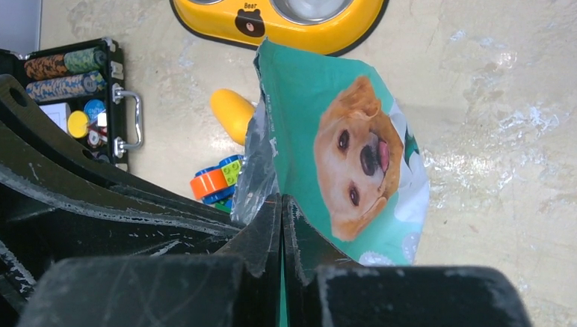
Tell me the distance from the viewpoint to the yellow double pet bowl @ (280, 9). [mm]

Roughly 477 millimetres

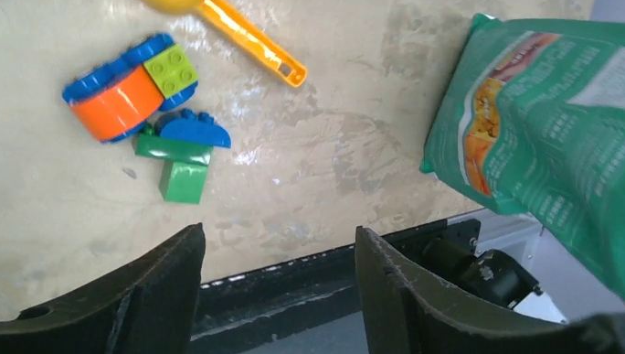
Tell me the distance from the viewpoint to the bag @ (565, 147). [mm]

Roughly 322 millimetres

